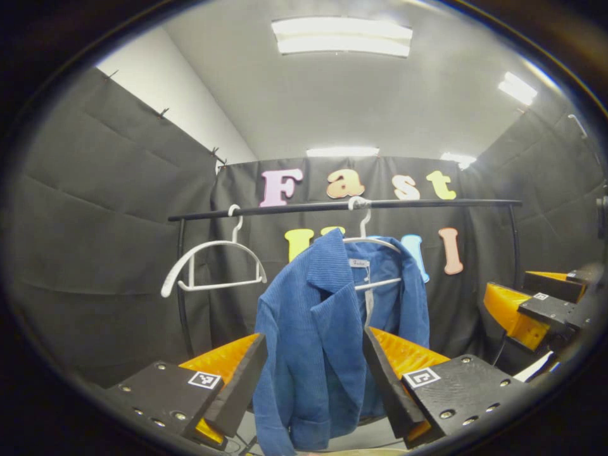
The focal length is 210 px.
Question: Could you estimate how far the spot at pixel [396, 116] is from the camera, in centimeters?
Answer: ~204.0cm

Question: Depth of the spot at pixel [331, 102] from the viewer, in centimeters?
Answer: ~204.2cm

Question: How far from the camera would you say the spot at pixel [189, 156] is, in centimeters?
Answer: ~112.7cm

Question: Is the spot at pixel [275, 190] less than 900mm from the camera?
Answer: no

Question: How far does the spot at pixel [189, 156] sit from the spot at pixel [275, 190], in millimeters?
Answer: ~665mm

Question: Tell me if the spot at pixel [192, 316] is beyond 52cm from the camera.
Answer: yes

